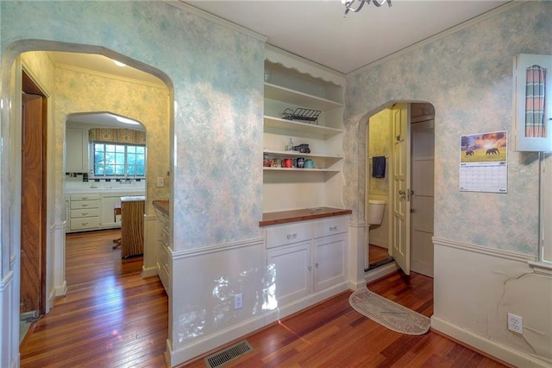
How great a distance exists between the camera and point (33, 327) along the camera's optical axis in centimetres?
210

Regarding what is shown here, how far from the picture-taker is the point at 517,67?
1569 mm

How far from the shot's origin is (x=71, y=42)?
1403 millimetres

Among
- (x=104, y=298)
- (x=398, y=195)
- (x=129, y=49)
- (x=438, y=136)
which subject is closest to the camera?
(x=129, y=49)

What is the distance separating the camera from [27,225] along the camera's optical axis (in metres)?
2.17

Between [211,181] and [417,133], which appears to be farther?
[417,133]

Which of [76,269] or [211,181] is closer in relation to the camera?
[211,181]

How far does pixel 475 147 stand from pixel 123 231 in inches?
178

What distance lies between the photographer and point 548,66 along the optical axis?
1.53 meters

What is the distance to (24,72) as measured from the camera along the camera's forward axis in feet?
5.90

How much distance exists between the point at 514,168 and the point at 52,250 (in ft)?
13.8

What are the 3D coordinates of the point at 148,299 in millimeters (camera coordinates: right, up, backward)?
(-1397, -1264, -2621)

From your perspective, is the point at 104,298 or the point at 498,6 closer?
the point at 498,6

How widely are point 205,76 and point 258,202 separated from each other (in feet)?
3.64

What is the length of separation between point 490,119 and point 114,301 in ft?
12.7

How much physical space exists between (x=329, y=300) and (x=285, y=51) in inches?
105

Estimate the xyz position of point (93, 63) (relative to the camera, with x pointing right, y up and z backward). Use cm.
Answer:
(-195, 129, -255)

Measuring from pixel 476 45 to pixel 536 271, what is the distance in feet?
5.58

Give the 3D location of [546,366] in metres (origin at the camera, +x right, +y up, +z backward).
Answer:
(1.77, -1.19, -1.56)

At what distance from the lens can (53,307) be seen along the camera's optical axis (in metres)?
2.42

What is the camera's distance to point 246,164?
207 cm

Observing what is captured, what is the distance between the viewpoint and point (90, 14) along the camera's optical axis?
144 centimetres

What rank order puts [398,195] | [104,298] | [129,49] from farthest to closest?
[398,195]
[104,298]
[129,49]
